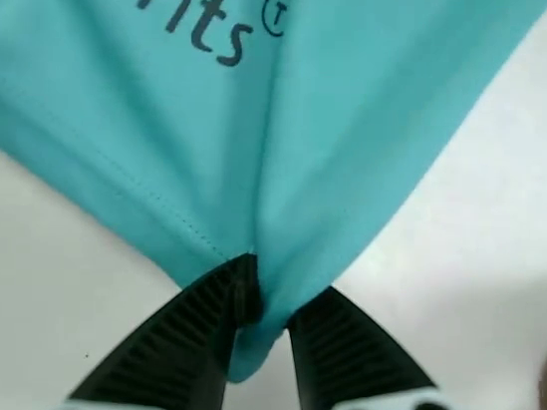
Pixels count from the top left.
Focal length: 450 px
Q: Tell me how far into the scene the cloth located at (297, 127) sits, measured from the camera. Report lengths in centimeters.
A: Around 14.6 centimeters
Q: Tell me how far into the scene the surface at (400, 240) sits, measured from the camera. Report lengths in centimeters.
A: Around 17.1 centimeters
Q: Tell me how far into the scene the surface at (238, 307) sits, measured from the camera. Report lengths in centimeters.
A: Around 11.5 centimeters
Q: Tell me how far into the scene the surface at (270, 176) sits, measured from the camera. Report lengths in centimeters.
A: Around 14.6 centimeters
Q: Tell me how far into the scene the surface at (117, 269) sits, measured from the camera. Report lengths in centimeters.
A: Around 18.7 centimeters
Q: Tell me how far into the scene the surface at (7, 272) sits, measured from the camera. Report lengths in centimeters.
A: Around 19.2 centimeters
